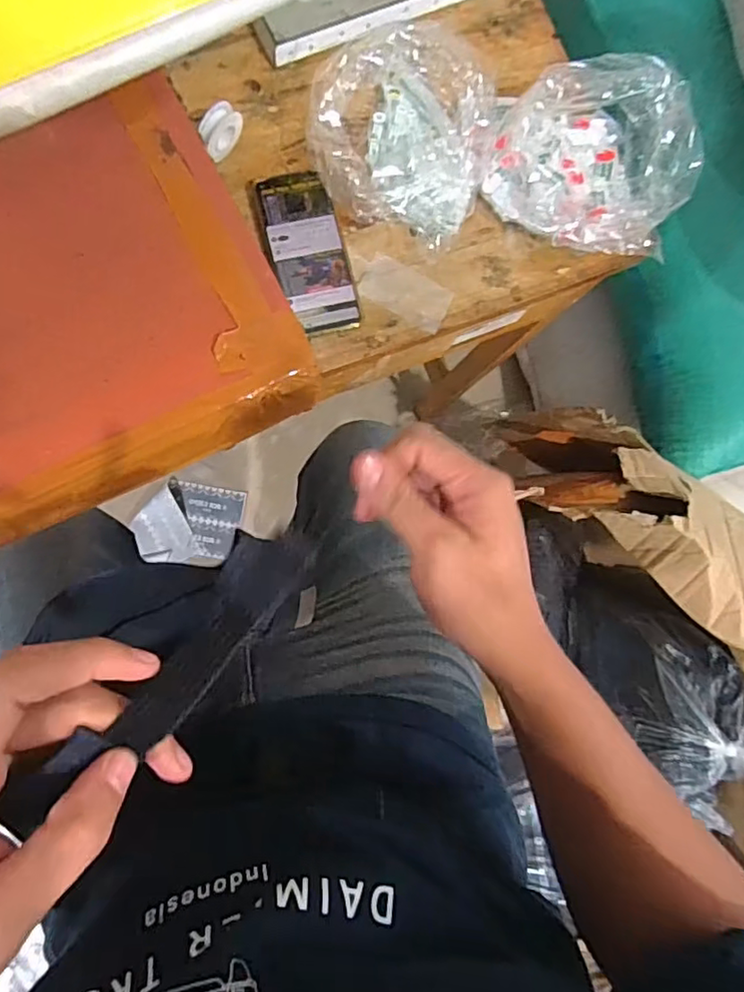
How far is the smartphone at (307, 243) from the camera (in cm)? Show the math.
Edges: (283, 176), (329, 330)
Physical span parallel to the image plane ~ 15.9 cm
Span in the image = sqrt((329 - 283)**2 + (330 - 176)**2) = 161 px
Focal length ~ 600 px
Depth = focal length * physical span / span in the image = 600 * 15.9 / 161 = 59.3 cm
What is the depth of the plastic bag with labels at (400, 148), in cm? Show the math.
Edges: (426, 21), (427, 244)
Physical span parallel to the image plane ~ 22.0 cm
Span in the image = sqrt((427 - 426)**2 + (244 - 21)**2) = 223 px
Depth = focal length * physical span / span in the image = 600 * 22.0 / 223 = 59.2 cm
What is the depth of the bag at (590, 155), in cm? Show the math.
Edges: (485, 163), (703, 163)
Physical span parallel to the image plane ~ 21.6 cm
Span in the image = 703 - 485 = 218 px
Depth = focal length * physical span / span in the image = 600 * 21.6 / 218 = 59.4 cm
